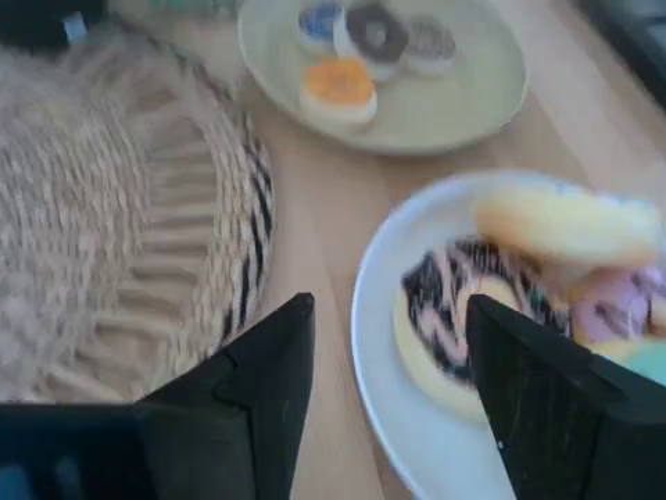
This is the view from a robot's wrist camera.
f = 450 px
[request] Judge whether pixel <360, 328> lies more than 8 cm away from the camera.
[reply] Yep.
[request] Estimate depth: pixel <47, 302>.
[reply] 20.4 cm.
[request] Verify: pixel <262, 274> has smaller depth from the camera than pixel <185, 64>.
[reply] Yep.
